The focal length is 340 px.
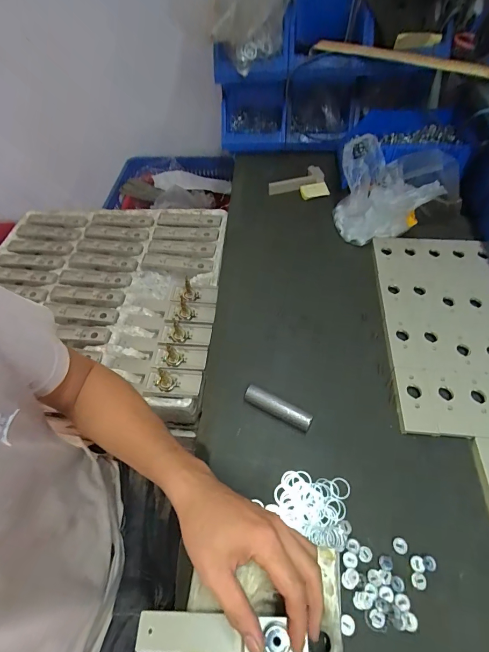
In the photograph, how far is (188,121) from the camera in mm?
1147

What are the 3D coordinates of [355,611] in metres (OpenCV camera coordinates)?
(0.111, 0.287, 0.343)

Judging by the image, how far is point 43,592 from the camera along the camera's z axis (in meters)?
0.307

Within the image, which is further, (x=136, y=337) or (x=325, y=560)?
(x=136, y=337)

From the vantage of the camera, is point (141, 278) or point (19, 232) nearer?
point (141, 278)

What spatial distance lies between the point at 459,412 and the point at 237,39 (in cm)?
72.3

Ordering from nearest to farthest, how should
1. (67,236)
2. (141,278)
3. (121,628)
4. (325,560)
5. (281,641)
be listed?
1. (281,641)
2. (325,560)
3. (121,628)
4. (141,278)
5. (67,236)

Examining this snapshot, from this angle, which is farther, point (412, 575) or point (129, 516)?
point (129, 516)

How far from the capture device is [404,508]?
1.301 feet

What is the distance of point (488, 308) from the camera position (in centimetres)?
55.4

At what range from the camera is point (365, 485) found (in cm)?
41.4

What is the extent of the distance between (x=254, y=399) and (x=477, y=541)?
29.3 centimetres

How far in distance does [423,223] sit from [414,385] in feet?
1.255

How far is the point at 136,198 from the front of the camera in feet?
4.018

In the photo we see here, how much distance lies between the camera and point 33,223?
0.858 meters

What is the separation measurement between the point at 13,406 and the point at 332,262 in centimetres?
59.0

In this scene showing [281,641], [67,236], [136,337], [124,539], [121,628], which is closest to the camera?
[281,641]

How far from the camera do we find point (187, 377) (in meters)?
0.563

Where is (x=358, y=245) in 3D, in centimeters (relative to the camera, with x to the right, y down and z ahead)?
(22.0, -15.6, 65.8)

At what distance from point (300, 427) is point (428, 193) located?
1.299ft

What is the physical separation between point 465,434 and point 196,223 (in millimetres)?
661

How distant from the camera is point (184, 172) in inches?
50.18

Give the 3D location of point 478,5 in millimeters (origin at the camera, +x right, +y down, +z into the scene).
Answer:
(522, -716, 761)
